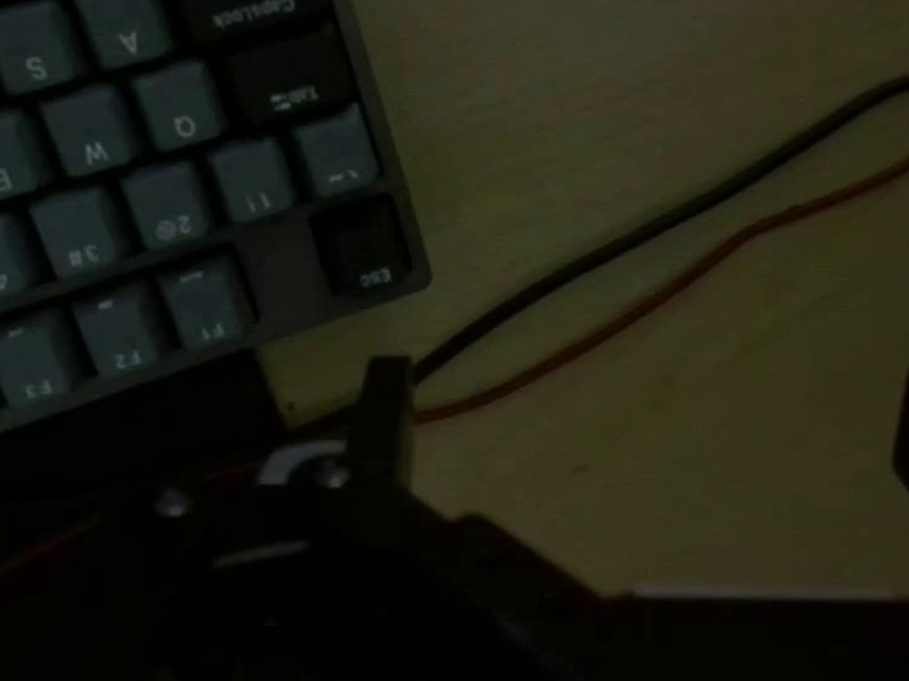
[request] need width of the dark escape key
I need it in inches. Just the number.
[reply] 0.8
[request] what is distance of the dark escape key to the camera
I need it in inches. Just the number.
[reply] 8.4
